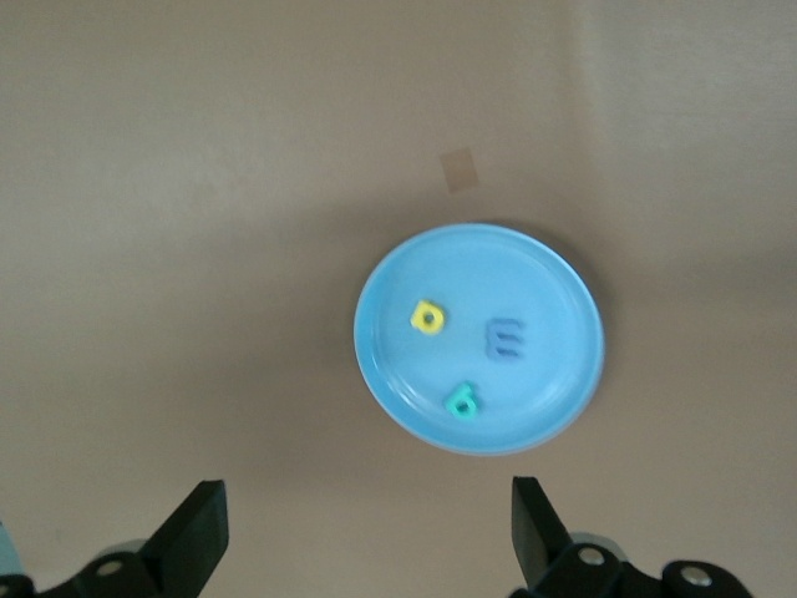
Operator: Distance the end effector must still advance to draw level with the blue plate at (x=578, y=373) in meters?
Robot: 0.221 meters.
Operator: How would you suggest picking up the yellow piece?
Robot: pinch it gently by its outer sides
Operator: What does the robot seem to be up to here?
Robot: picking or placing small toy pieces
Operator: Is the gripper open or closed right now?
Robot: The gripper is open, with its two fingers apart.
